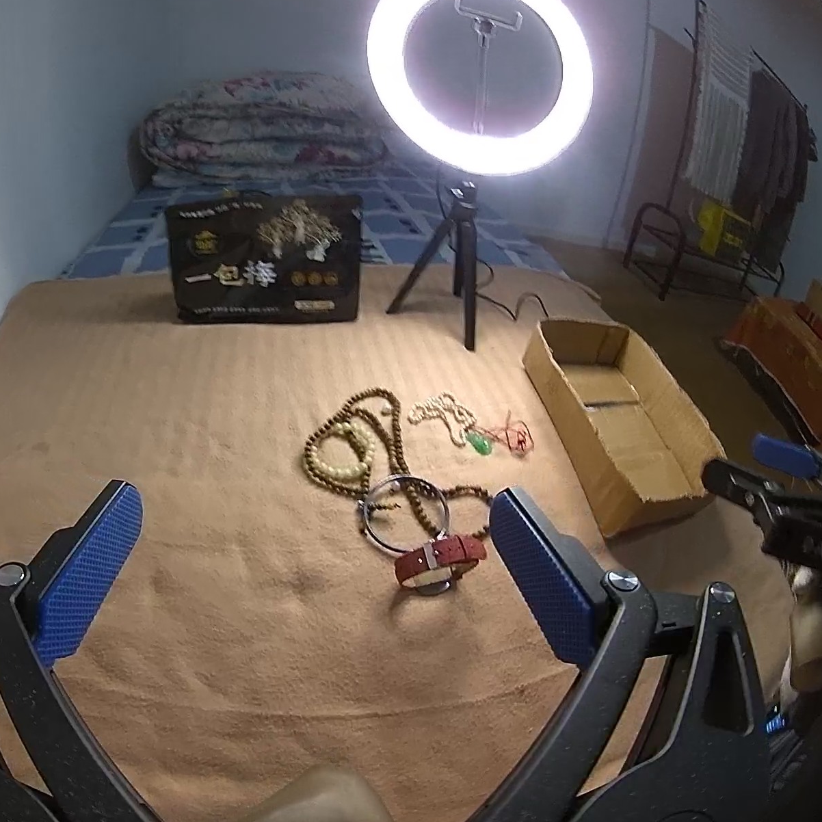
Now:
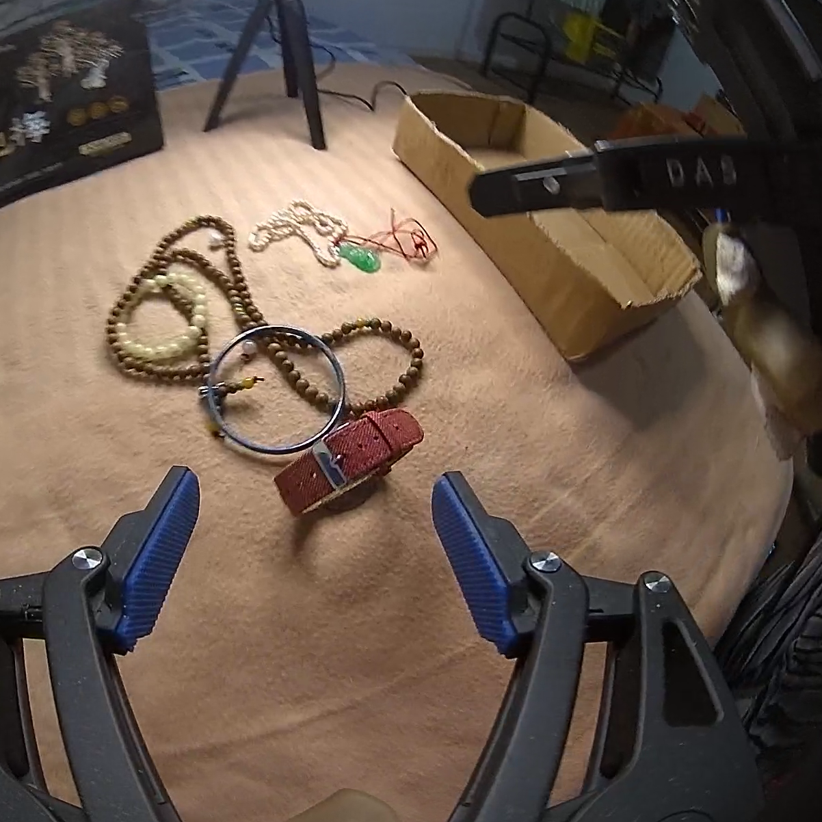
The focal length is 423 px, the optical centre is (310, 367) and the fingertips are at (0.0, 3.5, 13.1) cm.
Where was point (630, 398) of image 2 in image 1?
[648, 570]
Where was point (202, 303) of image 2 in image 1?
[372, 450]
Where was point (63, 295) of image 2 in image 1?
[272, 414]
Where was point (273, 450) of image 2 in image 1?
[394, 548]
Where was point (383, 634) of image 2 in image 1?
[426, 673]
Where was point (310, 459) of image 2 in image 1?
[420, 550]
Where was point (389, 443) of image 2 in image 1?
[466, 553]
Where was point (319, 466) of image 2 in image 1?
[424, 554]
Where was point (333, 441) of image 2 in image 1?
[435, 544]
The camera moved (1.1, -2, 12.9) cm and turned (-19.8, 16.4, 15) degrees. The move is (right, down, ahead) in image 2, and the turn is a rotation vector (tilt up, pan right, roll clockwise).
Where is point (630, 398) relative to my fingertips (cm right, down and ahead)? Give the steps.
Match in image 1: (648, 570)
Lens distortion: too large to triangulate
Depth by eye ≈ 23.0 cm
Right of the camera ≈ 22.2 cm
Down from the camera ≈ 2.2 cm
From the fingertips = (right, down, depth) - fingertips = (22.2, 2.2, 23.0) - (0.0, 3.5, 13.1) = (22.2, -1.3, 9.9) cm
Between the fingers? no
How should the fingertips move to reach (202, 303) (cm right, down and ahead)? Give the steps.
Match in image 1: (372, 450)
Lens distortion: too large to triangulate
Depth by eye ≈ 23.4 cm
Right of the camera = (x - centre x) · depth / focal length = (202 - 310) · 23.4 / 423 = -6.0 cm
Down from the camera = (y - centre y) · depth / focal length = (303 - 367) · 23.4 / 423 = -3.5 cm
From the fingertips = (right, down, depth) - fingertips = (-6.0, -3.5, 23.4) - (0.0, 3.5, 13.1) = (-6.0, -7.0, 10.3) cm
Between the fingers? no
